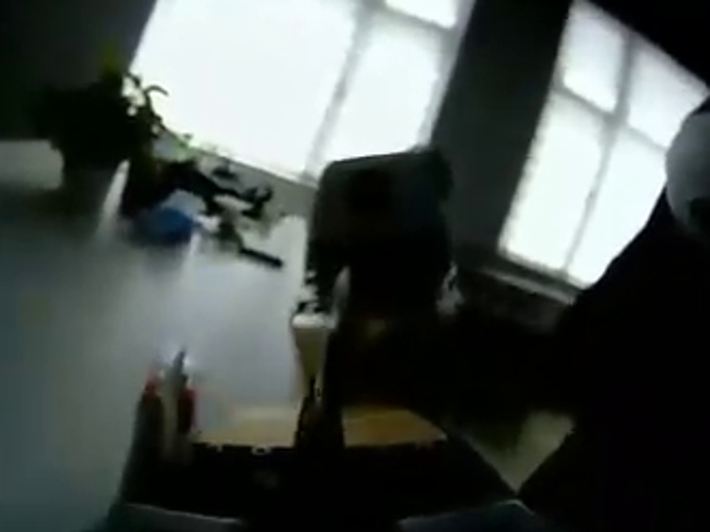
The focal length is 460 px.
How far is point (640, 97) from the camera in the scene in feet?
8.374

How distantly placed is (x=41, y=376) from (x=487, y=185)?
98.13 inches

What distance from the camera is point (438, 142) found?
244.4cm

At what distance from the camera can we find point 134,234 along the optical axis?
0.932 m

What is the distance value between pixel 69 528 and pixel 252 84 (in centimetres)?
231.7

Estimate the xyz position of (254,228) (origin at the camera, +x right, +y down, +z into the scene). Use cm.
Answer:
(-31.6, -11.6, 141.1)

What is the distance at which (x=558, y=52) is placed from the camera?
94.49 inches

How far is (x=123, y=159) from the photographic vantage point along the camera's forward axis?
97.3 cm

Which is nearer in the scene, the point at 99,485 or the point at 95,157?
the point at 99,485

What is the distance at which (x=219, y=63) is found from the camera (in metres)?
2.172

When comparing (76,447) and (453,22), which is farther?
(453,22)

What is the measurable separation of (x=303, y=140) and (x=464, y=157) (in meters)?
0.910

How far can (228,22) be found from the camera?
83.51 inches

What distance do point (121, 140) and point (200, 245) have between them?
32.1 centimetres

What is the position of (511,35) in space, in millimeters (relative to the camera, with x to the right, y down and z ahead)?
(966, -1318, 2340)

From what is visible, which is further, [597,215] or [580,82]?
[597,215]

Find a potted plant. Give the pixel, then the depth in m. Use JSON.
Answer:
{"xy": [101, 119], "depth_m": 0.906}

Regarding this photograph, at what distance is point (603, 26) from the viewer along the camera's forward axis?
2.387 meters
